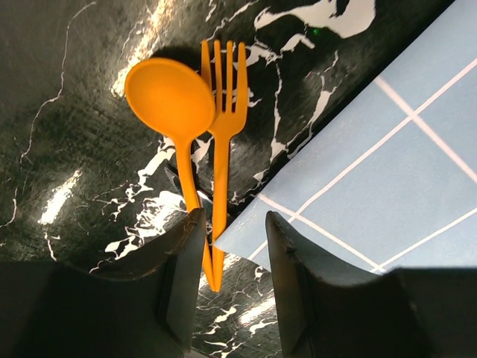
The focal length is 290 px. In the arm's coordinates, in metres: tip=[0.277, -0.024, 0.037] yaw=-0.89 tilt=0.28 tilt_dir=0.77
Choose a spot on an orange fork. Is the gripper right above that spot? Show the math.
Orange fork: at (229, 123)
Where the gripper would land: (237, 187)
Gap right in the image ≈ -0.004 m
Gap up in the image ≈ 0.042 m
Image right, in the arm's axes = (cos(yaw), sin(yaw)) = (cos(-0.89), sin(-0.89)) = (0.629, -0.777)
Image up, in the arm's axes = (-sin(yaw), cos(yaw)) = (0.777, 0.629)
Move = gap right × image right + gap up × image up = -0.004 × (0.629, -0.777) + 0.042 × (0.777, 0.629) = (0.030, 0.030) m
Goal = tip + move = (0.277, -0.024) + (0.030, 0.030) = (0.307, 0.006) m
Distance to move = √(0.030² + 0.030²) = 0.042 m
Lined up (within 0.02 m)? 0.042 ≥ 0.02, so no
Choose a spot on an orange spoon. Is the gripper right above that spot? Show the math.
Orange spoon: at (169, 97)
Where the gripper would land: (237, 187)
Gap right in the image ≈ -0.031 m
Gap up in the image ≈ 0.057 m
Image right, in the arm's axes = (cos(yaw), sin(yaw)) = (cos(-0.89), sin(-0.89)) = (0.629, -0.777)
Image up, in the arm's axes = (-sin(yaw), cos(yaw)) = (0.777, 0.629)
Move = gap right × image right + gap up × image up = -0.031 × (0.629, -0.777) + 0.057 × (0.777, 0.629) = (0.025, 0.060) m
Goal = tip + move = (0.277, -0.024) + (0.025, 0.060) = (0.302, 0.036) m
Distance to move = √(0.025² + 0.060²) = 0.065 m
Lined up (within 0.02 m)? 0.065 ≥ 0.02, so no
